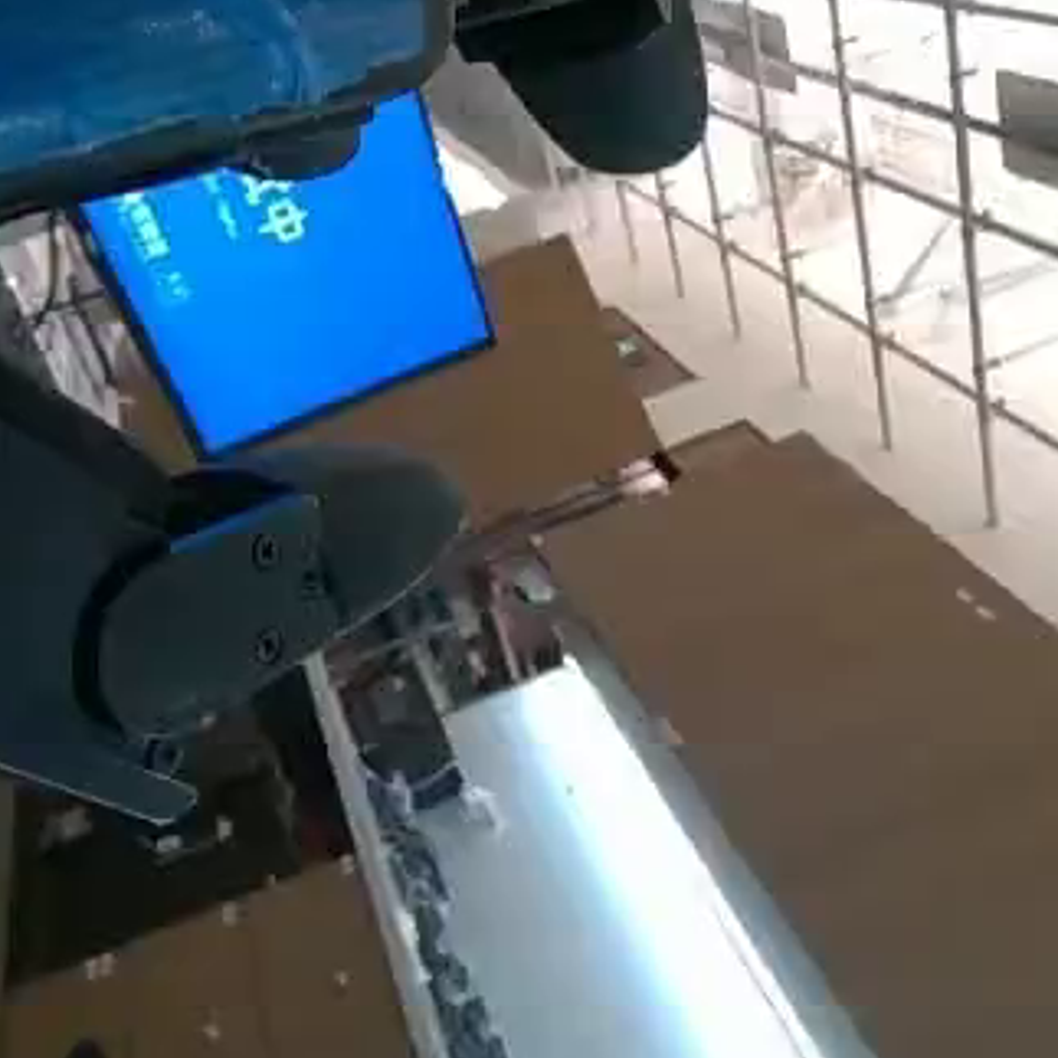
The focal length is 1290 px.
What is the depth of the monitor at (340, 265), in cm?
140.1
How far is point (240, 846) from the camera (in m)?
2.93
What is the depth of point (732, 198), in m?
5.17
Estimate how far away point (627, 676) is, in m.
3.24
